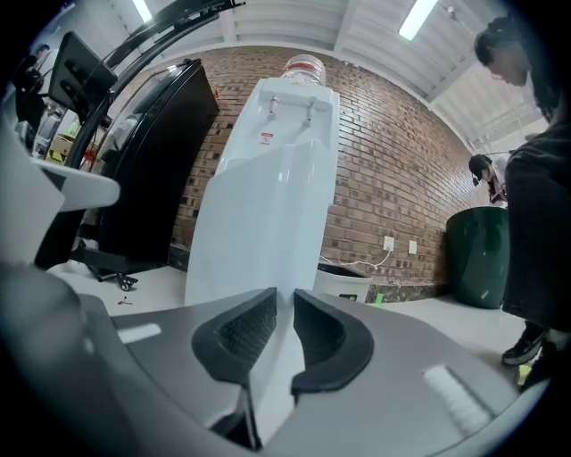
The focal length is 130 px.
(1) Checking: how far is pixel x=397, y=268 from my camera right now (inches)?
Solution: Relative to the camera, pixel x=397, y=268 sits at a depth of 28.3 in.
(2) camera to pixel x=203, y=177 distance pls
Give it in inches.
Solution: The estimated depth of pixel x=203, y=177 from the camera is 26.5 in.
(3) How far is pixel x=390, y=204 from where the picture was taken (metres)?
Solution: The z-distance from the camera to pixel x=390, y=204 is 0.753 m.
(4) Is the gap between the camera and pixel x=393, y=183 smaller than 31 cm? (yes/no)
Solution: No
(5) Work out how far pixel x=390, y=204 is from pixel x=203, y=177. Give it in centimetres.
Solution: Between pixel x=390, y=204 and pixel x=203, y=177, the distance is 116.1 cm.
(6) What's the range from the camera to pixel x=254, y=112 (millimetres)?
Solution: Measured from the camera, pixel x=254, y=112 is 333 mm away.
